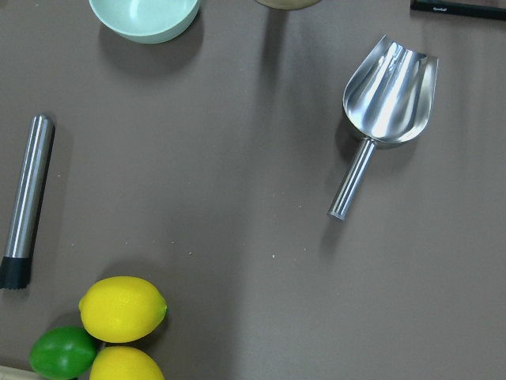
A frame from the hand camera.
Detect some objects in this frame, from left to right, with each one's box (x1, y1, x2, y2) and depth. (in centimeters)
- metal muddler: [0, 114, 55, 289], 41.4 cm
- green lime: [29, 326, 99, 380], 37.3 cm
- yellow lemon: [79, 276, 168, 343], 36.8 cm
- light green bowl: [89, 0, 200, 44], 46.5 cm
- metal ice scoop: [328, 36, 438, 220], 42.2 cm

